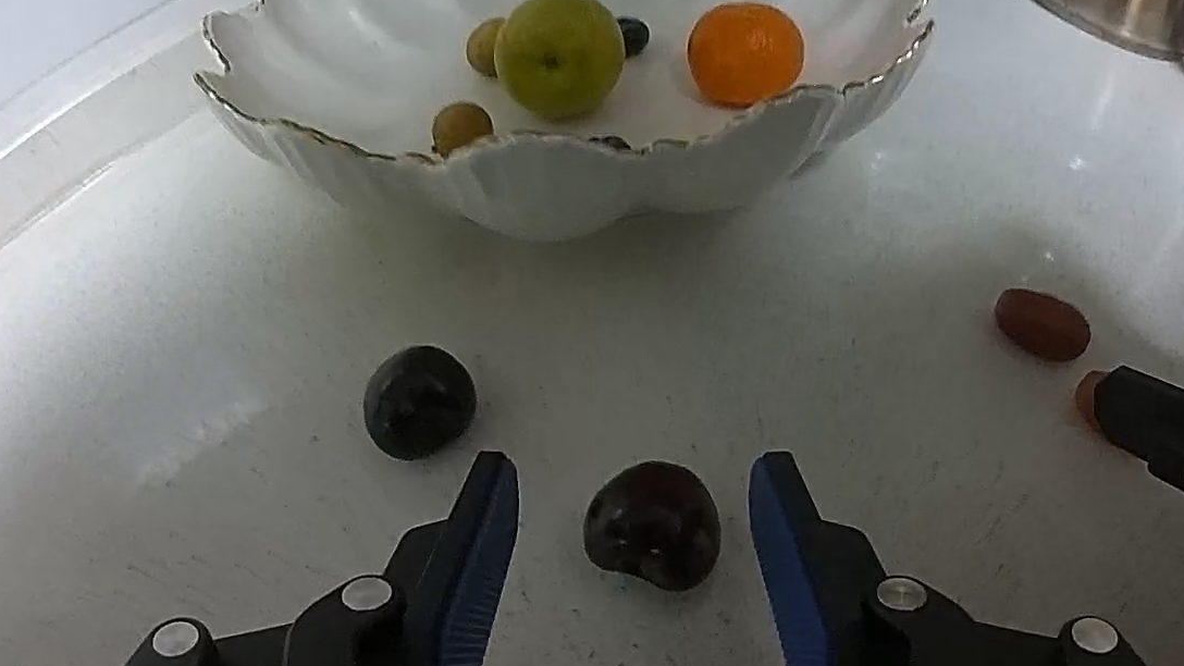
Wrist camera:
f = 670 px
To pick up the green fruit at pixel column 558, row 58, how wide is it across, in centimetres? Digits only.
4.8

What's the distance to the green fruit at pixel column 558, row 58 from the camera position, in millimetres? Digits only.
224

